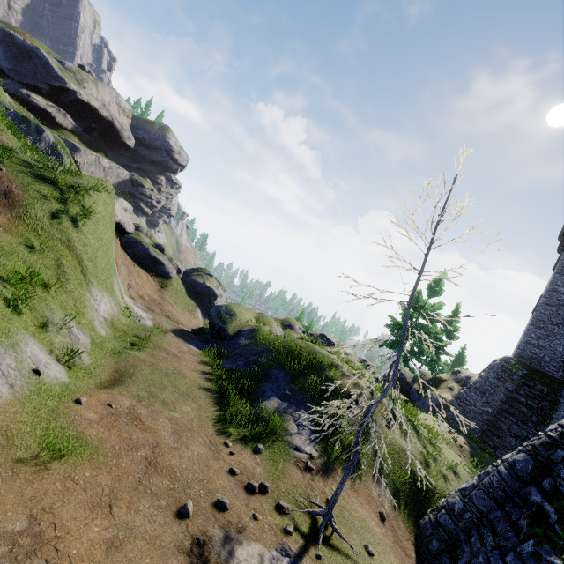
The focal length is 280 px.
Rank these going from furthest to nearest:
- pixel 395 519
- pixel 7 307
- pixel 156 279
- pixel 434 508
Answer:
pixel 156 279 > pixel 434 508 > pixel 395 519 > pixel 7 307

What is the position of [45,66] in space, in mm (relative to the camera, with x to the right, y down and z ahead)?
(-36289, -33046, 43250)

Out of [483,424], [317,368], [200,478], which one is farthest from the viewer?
[483,424]

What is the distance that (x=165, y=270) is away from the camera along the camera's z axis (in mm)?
32281

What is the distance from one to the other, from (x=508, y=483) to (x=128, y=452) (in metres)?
10.3

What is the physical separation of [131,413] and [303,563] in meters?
5.56

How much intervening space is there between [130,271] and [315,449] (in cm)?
2527

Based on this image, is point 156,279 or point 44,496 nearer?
point 44,496

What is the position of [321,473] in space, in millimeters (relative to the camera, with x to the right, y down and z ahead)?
(1183, 5783, 8508)

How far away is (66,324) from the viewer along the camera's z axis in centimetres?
987

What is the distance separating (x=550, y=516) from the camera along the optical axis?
6434mm

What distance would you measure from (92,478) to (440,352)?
33.0 m

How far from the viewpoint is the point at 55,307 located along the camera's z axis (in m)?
9.94

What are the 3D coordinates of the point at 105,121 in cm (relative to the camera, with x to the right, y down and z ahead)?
(-3444, -3135, 5497)

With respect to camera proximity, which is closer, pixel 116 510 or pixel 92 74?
pixel 116 510

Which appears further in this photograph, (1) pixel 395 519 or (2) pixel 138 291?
(2) pixel 138 291

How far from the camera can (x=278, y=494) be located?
7211mm

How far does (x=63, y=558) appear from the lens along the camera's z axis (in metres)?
3.99

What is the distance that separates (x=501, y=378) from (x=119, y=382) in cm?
2821

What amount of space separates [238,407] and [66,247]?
1005 centimetres

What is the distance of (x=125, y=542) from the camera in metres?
4.55

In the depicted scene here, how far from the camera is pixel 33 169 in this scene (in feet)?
43.4

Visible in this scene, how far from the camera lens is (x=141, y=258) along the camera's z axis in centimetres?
3073
